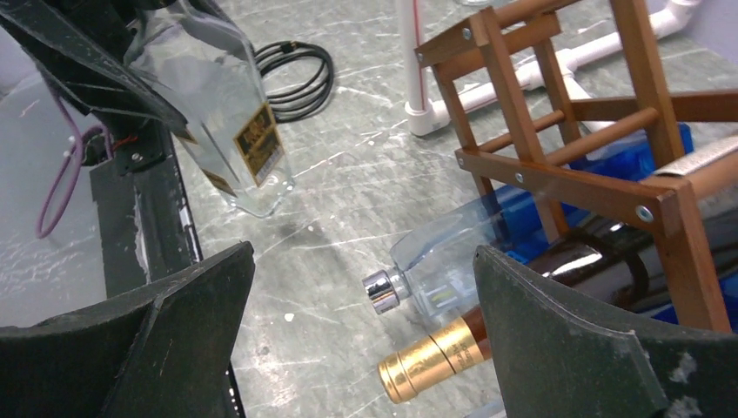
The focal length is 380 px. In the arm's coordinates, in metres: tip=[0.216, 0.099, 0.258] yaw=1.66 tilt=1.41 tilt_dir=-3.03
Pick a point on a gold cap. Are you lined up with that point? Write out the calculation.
Gold cap: pixel (444, 353)
Going straight down, the gripper lands at: (412, 359)
Error right in the image: about 0.029 m
Error up in the image: about -0.020 m
Image right, in the arm's axes = (cos(yaw), sin(yaw)) = (cos(1.66), sin(1.66)) = (-0.089, 0.996)
Image up, in the arm's axes = (-sin(yaw), cos(yaw)) = (-0.996, -0.089)
Move = error right * image right + error up * image up = 0.029 * (-0.089, 0.996) + (-0.020) * (-0.996, -0.089) = (0.017, 0.031) m
New position = tip + move = (0.216, 0.099) + (0.017, 0.031) = (0.233, 0.130) m
Length of the move = sqrt(0.017^2 + 0.031^2) = 0.035 m
Lined up (within 0.02 m)? 0.035 >= 0.02, so no
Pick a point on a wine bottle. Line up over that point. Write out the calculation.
Wine bottle: pixel (600, 260)
Going straight down, the gripper lands at: (412, 359)
Error right in the image: about 0.127 m
Error up in the image: about 0.028 m
Image right, in the arm's axes = (cos(yaw), sin(yaw)) = (cos(1.66), sin(1.66)) = (-0.089, 0.996)
Image up, in the arm's axes = (-sin(yaw), cos(yaw)) = (-0.996, -0.089)
Move = error right * image right + error up * image up = 0.127 * (-0.089, 0.996) + 0.028 * (-0.996, -0.089) = (-0.039, 0.124) m
New position = tip + move = (0.216, 0.099) + (-0.039, 0.124) = (0.177, 0.223) m
Length of the move = sqrt((-0.039)^2 + 0.124^2) = 0.130 m
Already lined up (within 0.02 m)? 0.130 >= 0.02, so no
